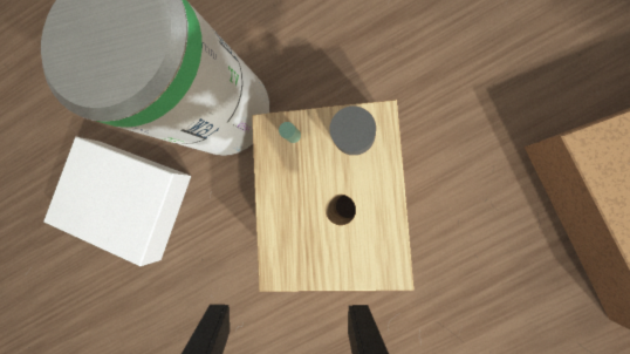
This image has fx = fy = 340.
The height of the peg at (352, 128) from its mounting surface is 1.5 centimetres.
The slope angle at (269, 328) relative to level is 0°.
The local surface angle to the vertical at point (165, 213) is 1°.
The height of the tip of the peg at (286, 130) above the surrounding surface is 1.5 centimetres.
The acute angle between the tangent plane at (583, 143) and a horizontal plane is 0°.
